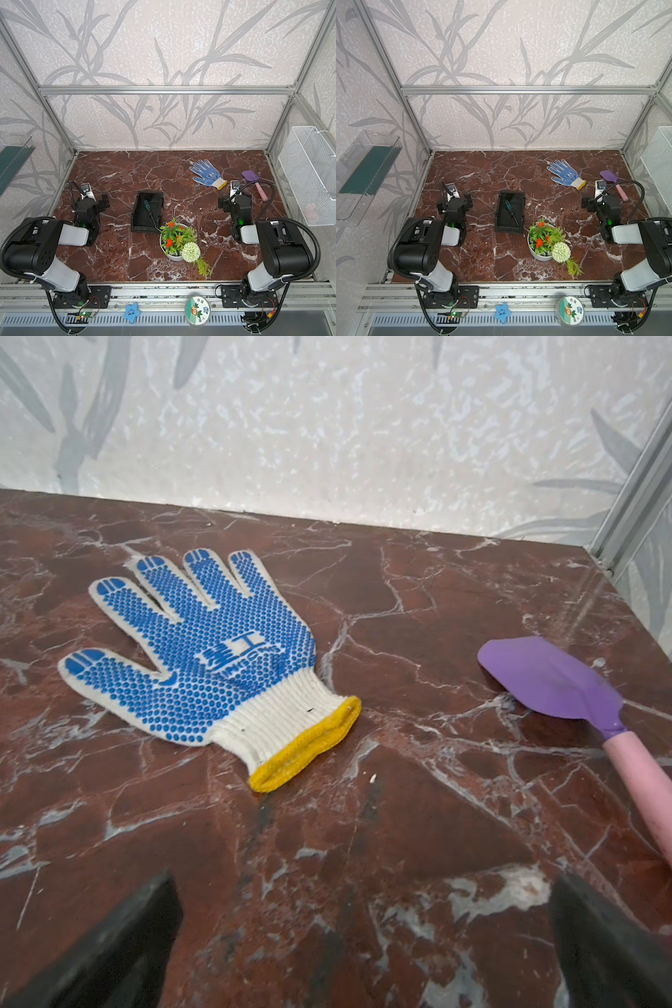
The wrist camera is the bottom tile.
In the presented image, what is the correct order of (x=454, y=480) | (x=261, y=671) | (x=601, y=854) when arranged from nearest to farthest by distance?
1. (x=601, y=854)
2. (x=261, y=671)
3. (x=454, y=480)

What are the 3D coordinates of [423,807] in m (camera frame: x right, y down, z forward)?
(0.046, 0.067, 0.195)

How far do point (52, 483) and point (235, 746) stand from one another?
0.40m

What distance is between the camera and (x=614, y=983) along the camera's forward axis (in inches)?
2.67

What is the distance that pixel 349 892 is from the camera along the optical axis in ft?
0.55

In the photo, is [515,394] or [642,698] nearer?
[642,698]

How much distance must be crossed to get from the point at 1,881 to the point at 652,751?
34.8cm

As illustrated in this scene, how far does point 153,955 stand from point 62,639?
0.24 m

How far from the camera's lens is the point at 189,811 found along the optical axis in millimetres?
190

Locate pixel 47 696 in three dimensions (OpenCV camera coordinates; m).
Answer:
(-0.166, 0.013, 0.230)

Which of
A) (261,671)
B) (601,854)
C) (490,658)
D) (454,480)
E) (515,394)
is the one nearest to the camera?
(601,854)

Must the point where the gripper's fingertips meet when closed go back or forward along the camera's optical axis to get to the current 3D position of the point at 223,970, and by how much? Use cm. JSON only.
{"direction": "forward", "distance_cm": 5.5}

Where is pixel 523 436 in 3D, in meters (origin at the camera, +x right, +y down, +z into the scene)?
(0.190, -0.222, 0.369)

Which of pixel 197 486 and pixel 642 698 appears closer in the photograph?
pixel 642 698

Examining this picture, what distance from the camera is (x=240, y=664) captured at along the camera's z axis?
0.25m

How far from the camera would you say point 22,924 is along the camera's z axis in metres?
0.16

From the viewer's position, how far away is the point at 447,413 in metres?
0.36

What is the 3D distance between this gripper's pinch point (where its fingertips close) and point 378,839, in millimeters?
95

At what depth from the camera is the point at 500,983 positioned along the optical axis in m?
0.15

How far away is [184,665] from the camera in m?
0.24

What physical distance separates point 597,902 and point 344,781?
5.43 inches

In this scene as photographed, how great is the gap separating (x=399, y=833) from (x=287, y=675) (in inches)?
4.30

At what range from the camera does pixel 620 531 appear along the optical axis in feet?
1.31

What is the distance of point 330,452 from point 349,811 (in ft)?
1.11

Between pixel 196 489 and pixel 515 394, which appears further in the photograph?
pixel 196 489

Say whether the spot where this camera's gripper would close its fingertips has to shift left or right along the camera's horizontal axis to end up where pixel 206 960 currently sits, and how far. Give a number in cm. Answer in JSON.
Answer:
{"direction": "left", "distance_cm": 5.5}

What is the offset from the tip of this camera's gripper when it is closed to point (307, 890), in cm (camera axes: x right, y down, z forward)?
(-1.7, 4.0, 7.5)
